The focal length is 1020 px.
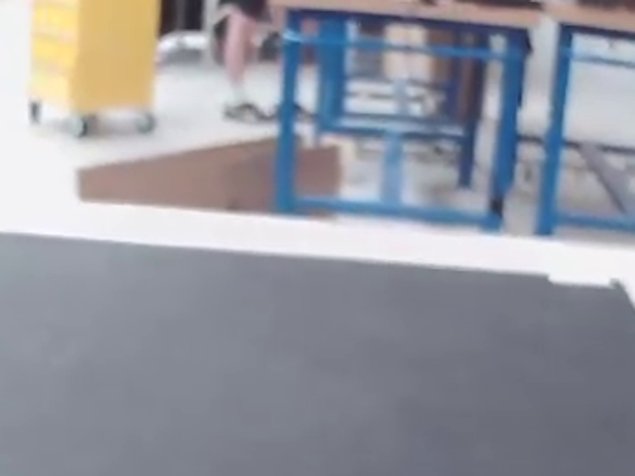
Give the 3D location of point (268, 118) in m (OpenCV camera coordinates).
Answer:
(-0.267, -0.652, 5.463)

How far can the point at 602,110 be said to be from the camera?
587.7cm

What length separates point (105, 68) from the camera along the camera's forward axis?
4.926m

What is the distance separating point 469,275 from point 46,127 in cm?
431.9

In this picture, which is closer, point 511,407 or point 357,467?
point 357,467

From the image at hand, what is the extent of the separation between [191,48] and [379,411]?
278.51 inches

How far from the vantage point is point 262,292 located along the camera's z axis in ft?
3.006

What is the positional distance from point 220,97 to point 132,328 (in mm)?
5329

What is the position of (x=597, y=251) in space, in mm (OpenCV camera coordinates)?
(319, 14, 1117)

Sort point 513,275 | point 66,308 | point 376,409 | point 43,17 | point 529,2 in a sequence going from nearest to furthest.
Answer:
point 376,409 → point 66,308 → point 513,275 → point 529,2 → point 43,17

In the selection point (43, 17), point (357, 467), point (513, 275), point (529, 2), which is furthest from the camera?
point (43, 17)

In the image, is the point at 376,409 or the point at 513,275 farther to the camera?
the point at 513,275

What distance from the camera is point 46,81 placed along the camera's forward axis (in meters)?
5.008

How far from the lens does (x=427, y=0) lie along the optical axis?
2971 mm

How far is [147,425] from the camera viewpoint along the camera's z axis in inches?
25.52

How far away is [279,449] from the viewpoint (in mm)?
631

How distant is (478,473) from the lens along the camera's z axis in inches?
24.14

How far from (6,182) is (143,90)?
128.3 cm

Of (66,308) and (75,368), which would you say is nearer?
(75,368)

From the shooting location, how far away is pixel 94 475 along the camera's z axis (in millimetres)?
579

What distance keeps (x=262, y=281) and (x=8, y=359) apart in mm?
287

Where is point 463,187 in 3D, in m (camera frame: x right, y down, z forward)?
(0.629, -0.219, 4.322)

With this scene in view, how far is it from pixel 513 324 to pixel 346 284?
164 mm
